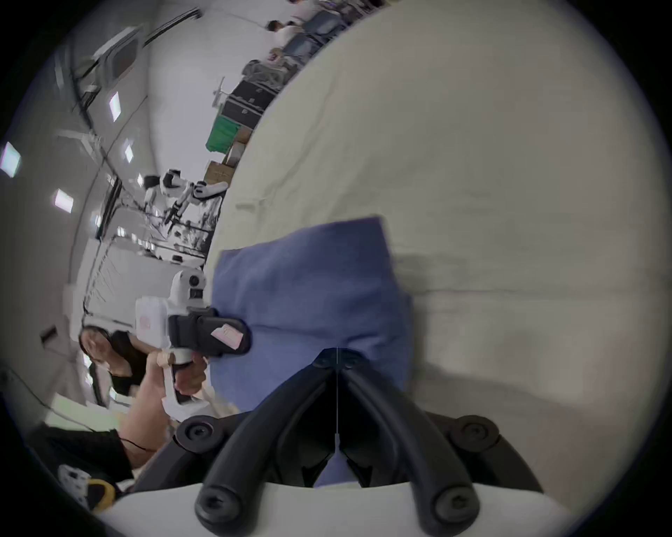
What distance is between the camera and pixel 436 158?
0.414 feet

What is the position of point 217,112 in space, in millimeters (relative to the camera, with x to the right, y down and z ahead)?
(-4490, -5939, 5096)

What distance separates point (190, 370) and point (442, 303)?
335 mm

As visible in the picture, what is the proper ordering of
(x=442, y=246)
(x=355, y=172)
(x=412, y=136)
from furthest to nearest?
(x=355, y=172), (x=412, y=136), (x=442, y=246)

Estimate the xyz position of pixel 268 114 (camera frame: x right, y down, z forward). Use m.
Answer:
(-0.425, -0.969, 0.961)

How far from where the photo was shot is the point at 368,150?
184mm

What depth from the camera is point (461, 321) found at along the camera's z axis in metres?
0.097

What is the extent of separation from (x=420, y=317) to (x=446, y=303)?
19 millimetres

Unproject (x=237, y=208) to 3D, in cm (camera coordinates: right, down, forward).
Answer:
(-34.5, -20.9, 62.1)

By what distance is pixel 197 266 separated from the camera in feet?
6.711

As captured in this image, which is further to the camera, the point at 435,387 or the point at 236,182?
the point at 236,182

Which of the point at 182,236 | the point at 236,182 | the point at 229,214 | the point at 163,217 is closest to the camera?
the point at 229,214

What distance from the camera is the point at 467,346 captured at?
91mm

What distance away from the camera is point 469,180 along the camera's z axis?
0.106 meters

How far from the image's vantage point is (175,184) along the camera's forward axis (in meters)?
1.733

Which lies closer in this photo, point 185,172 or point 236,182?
point 236,182

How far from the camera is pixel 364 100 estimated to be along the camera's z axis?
20.8cm

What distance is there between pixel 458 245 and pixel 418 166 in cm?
7.4

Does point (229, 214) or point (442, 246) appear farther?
point (229, 214)

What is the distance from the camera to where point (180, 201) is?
176.0 cm

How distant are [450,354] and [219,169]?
24.795ft

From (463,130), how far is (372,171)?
9.3 centimetres

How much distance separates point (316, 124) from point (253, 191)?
280mm
